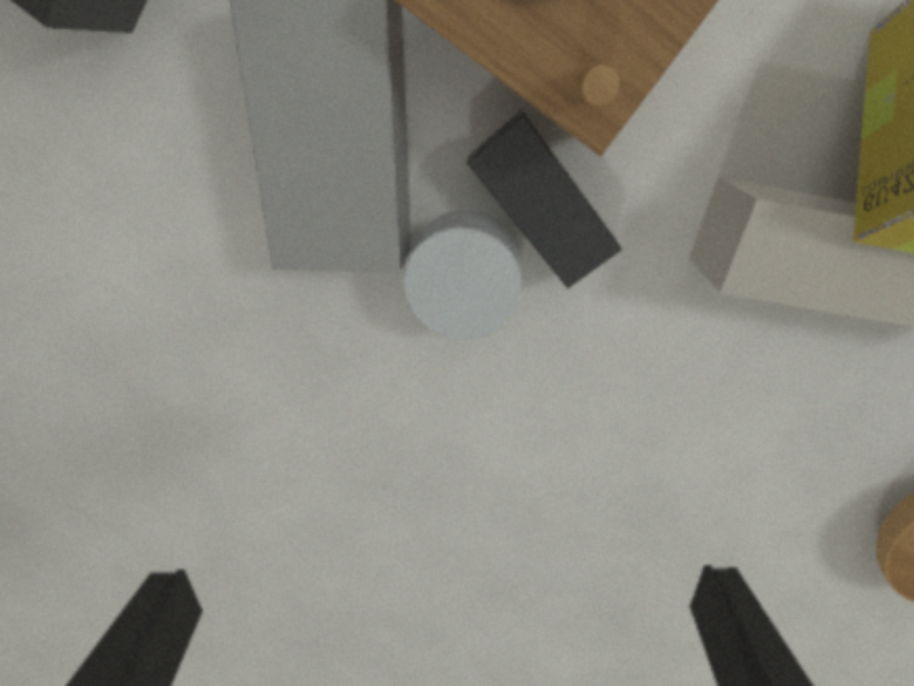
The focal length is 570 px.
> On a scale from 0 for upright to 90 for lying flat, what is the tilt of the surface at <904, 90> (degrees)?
0°
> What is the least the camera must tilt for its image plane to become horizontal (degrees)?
27°
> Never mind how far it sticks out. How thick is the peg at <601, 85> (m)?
0.01 metres
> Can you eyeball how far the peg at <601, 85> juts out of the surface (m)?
0.02 metres
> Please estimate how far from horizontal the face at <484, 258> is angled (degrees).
0°
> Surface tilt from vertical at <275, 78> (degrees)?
90°
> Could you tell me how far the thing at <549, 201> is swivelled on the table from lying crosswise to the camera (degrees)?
49°
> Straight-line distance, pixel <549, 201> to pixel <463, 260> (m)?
0.04 metres
